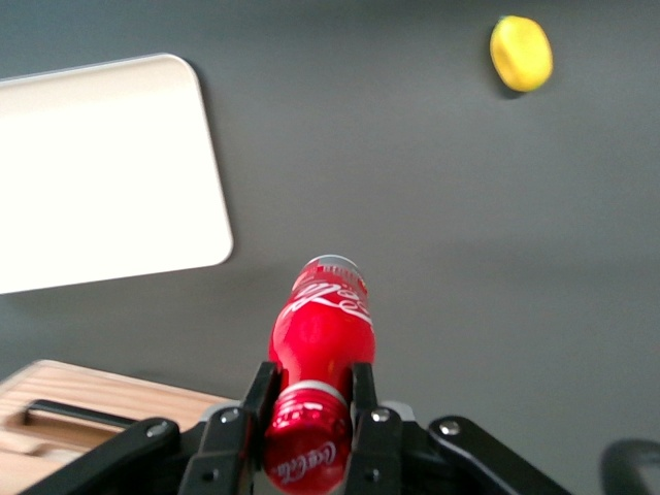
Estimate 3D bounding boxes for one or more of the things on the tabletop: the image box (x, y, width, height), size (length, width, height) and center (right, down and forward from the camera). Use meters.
- yellow lemon: [490, 15, 63, 77], [0.085, 0.060, 0.029], [0.220, -0.226, 0.456] m

